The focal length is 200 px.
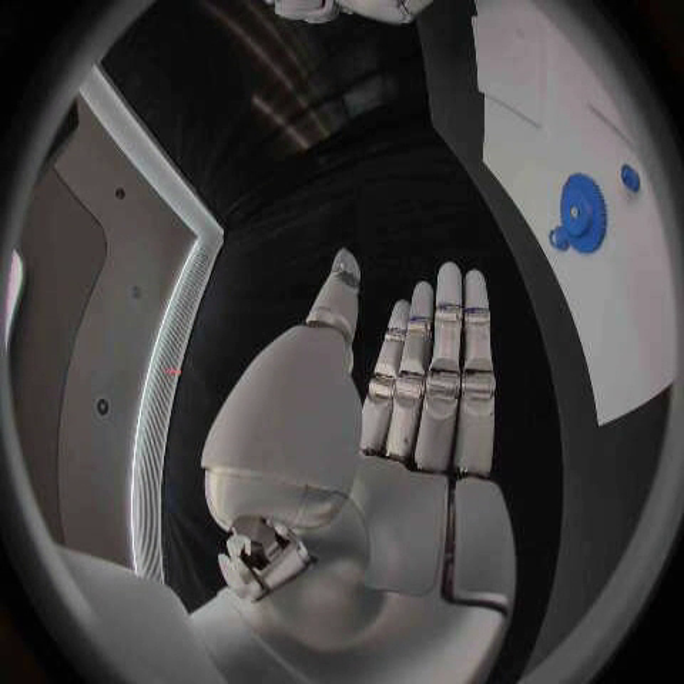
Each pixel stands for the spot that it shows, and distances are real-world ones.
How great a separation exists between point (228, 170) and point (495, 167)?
68.39 inches

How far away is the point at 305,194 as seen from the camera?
124.3cm

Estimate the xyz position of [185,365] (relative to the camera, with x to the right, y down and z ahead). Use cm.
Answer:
(-120.3, 13.9, 118.7)

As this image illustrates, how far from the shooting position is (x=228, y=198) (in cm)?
136.5

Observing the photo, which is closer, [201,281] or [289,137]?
[289,137]

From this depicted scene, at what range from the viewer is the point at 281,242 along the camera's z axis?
1145 mm

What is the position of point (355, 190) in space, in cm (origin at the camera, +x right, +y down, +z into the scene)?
(7.3, -74.9, 104.9)

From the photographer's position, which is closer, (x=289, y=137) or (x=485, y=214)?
(x=485, y=214)

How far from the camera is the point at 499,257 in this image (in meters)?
0.62

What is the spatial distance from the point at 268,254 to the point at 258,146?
676mm

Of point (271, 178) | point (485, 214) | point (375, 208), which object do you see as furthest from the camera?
point (271, 178)

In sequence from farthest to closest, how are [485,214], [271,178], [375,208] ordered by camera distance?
1. [271,178]
2. [375,208]
3. [485,214]

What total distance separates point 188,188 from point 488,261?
236.0cm

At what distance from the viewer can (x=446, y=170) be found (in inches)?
33.53

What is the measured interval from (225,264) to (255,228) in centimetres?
34.4

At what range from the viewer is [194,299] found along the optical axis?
1339 mm

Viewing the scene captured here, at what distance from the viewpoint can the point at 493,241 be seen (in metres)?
0.65

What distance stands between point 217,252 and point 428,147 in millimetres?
1866

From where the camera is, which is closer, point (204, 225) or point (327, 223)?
point (327, 223)

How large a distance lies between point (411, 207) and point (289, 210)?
33.76 inches

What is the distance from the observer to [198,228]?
1387mm

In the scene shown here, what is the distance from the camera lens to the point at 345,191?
3.545 ft

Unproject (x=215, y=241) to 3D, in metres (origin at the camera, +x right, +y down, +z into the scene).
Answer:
(-1.214, -0.771, 1.515)
